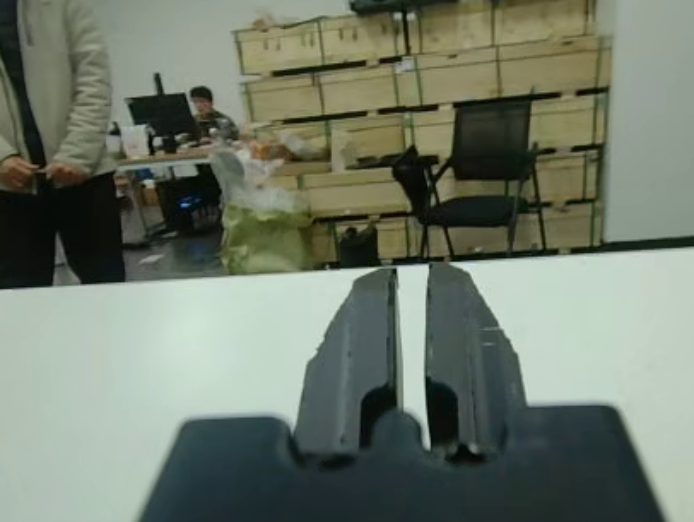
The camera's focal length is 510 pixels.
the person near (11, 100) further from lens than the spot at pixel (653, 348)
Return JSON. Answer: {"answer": true}
